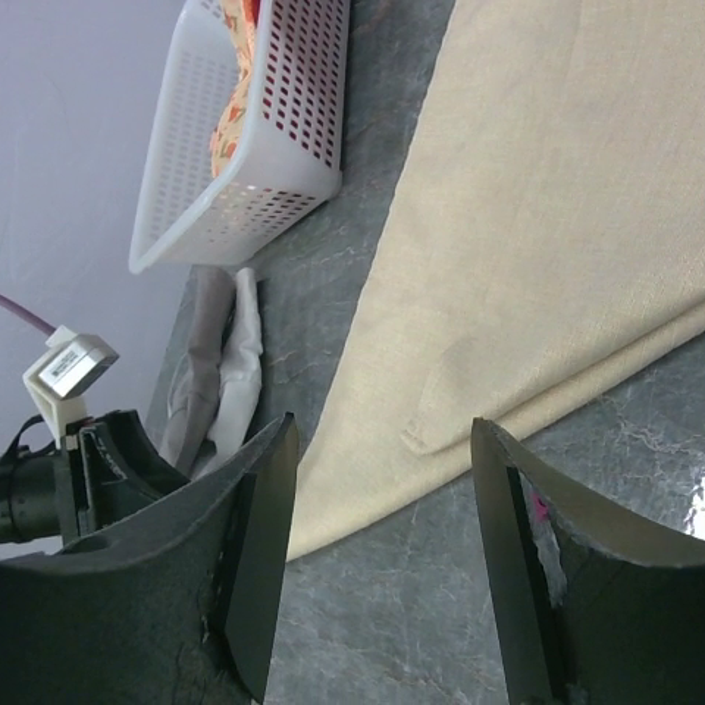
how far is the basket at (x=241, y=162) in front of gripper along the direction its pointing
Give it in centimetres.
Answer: 27.6 centimetres
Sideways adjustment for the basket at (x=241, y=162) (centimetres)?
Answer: left: 10.0 centimetres
